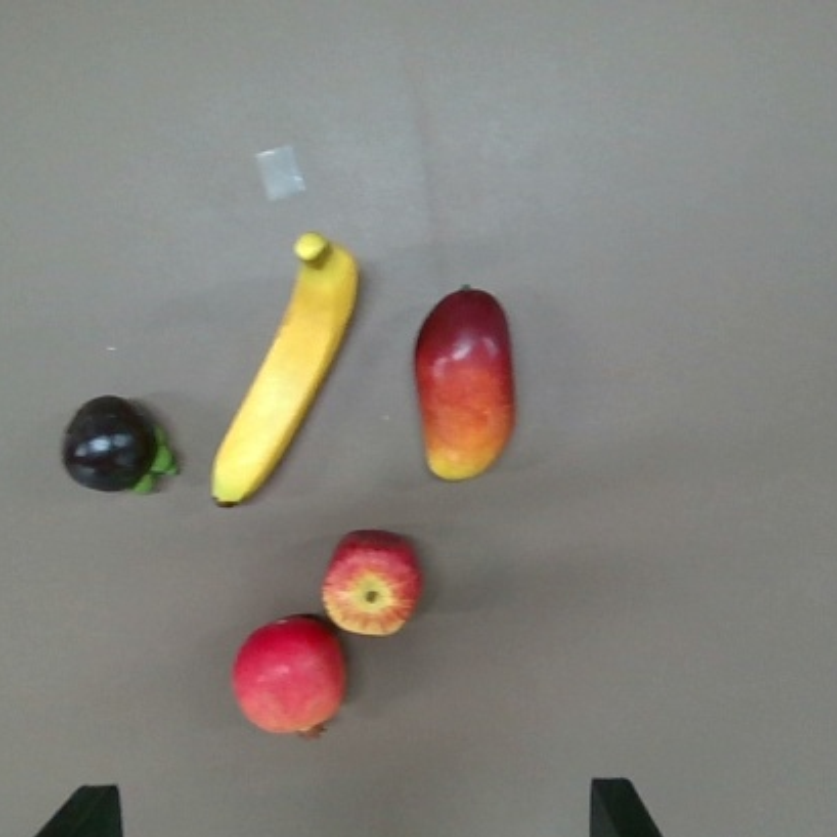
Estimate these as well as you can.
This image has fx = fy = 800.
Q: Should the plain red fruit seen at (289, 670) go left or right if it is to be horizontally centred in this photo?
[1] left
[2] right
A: 2
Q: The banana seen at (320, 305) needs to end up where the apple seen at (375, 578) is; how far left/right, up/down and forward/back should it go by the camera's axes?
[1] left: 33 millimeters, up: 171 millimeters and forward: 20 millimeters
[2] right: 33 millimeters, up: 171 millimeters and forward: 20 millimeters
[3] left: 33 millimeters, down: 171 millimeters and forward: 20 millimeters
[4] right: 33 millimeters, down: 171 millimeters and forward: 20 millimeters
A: 4
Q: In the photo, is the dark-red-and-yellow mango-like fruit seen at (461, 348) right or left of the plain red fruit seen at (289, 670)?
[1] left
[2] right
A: 2
